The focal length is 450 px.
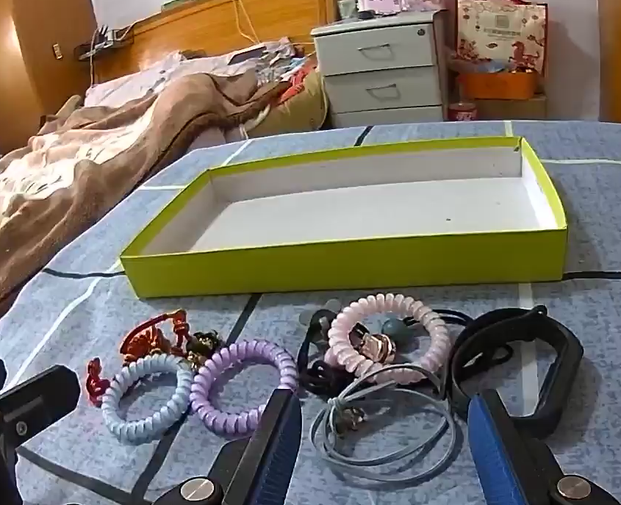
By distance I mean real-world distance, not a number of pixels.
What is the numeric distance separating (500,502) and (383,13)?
5.559ft

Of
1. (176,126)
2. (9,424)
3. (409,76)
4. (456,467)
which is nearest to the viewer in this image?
(9,424)

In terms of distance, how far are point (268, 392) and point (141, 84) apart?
199.1 cm

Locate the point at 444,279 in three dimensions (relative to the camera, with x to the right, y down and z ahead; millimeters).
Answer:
(72, 14, 235)

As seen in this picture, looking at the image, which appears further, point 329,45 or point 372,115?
point 372,115

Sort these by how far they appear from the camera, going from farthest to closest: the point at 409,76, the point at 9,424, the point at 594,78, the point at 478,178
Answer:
the point at 594,78 → the point at 409,76 → the point at 478,178 → the point at 9,424

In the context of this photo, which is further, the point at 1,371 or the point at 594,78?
the point at 594,78

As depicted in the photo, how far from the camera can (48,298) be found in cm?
33.4

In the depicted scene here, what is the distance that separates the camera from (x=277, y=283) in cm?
26.4

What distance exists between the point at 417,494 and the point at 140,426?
0.420 ft

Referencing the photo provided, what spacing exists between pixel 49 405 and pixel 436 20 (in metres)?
1.470

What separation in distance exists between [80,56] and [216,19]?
34.60 inches

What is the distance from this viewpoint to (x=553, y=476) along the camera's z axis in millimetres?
71

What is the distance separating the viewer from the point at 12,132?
216.3 centimetres

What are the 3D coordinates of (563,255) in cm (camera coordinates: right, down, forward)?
(13.1, 0.0, 21.0)

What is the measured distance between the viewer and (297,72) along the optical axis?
1516 mm

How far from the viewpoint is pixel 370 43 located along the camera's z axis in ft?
4.327

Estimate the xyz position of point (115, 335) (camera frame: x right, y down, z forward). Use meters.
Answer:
(-0.130, 0.051, 0.275)

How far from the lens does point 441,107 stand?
4.550 feet

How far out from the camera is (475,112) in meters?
1.505

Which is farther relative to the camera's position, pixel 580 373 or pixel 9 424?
pixel 580 373

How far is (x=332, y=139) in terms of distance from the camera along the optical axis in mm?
494

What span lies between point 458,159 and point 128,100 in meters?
1.829
